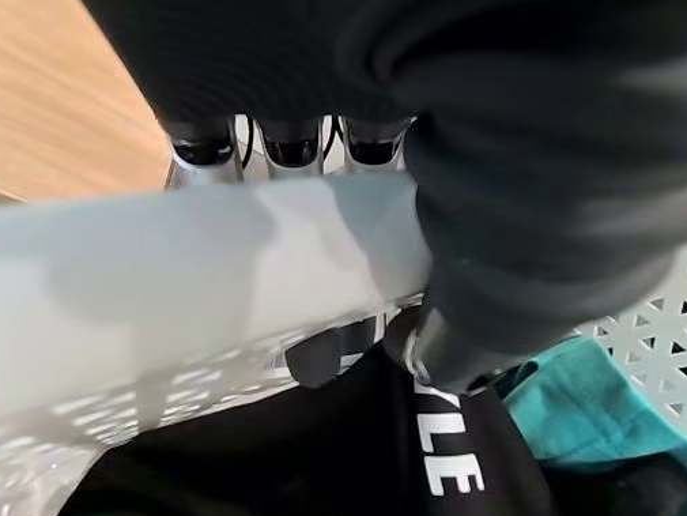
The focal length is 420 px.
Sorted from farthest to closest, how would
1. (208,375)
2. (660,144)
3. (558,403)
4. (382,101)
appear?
(558,403) → (208,375) → (382,101) → (660,144)

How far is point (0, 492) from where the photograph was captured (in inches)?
4.92

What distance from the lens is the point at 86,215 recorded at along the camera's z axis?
0.202ft

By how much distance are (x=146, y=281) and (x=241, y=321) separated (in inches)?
0.64

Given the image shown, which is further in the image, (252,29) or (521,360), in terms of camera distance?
(521,360)

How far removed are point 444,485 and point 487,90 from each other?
0.132 metres

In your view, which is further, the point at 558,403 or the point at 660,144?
the point at 558,403

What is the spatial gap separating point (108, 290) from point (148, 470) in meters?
0.121

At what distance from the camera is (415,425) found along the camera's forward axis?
15.4cm

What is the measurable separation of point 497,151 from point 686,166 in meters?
0.019

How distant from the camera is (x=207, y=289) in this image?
0.069 metres

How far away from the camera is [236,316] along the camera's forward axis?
71mm

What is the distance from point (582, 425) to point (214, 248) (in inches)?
7.08

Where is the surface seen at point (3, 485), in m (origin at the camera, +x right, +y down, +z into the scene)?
(-0.103, 0.069, 0.123)

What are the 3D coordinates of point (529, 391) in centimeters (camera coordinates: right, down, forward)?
(8.5, 6.1, 19.0)

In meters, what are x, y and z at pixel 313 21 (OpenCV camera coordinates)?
(-0.003, -0.027, 0.052)

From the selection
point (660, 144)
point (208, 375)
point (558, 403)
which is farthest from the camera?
point (558, 403)

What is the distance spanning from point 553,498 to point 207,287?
154mm

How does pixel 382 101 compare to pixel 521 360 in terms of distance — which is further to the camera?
pixel 521 360

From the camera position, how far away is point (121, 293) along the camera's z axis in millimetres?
63

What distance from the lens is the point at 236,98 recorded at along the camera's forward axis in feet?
0.221

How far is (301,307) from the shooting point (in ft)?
0.248

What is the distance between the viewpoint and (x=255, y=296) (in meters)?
0.072
